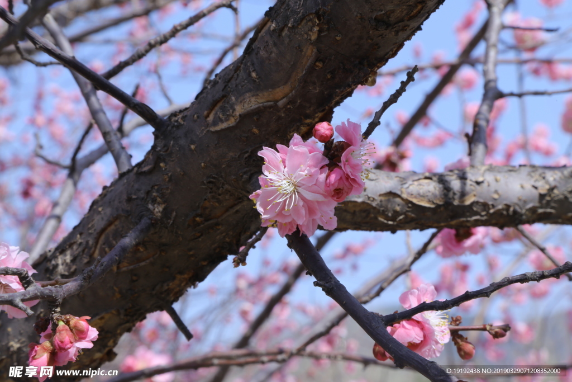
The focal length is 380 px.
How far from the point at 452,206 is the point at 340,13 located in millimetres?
949

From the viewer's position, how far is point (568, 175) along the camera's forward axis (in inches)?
63.2

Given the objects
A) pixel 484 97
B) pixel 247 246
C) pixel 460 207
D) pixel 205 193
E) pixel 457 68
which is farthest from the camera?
pixel 457 68

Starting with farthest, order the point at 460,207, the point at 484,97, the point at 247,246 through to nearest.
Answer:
the point at 484,97, the point at 460,207, the point at 247,246

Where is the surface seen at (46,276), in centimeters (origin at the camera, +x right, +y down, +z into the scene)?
(-88, 31, 138)

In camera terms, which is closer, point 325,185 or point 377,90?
point 325,185

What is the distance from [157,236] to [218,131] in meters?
0.40

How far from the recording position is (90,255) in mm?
1302

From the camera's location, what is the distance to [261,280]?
658cm

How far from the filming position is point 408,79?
32.6 inches

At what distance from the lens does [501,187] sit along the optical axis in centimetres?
152

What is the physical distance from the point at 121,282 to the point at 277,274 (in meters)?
5.63

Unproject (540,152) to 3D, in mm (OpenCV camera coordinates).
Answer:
(4915, -744, 7258)

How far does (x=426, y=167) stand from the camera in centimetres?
582

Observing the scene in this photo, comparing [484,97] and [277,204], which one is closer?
[277,204]

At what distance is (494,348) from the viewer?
7.09 meters

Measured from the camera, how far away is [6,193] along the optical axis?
24.2ft

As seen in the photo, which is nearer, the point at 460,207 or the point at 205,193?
the point at 205,193

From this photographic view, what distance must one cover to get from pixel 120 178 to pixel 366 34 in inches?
37.8

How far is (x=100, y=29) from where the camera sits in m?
3.63

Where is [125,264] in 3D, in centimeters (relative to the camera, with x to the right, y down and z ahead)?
(-53, 24, 124)

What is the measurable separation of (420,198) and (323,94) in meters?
0.73

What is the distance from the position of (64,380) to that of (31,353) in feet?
1.84
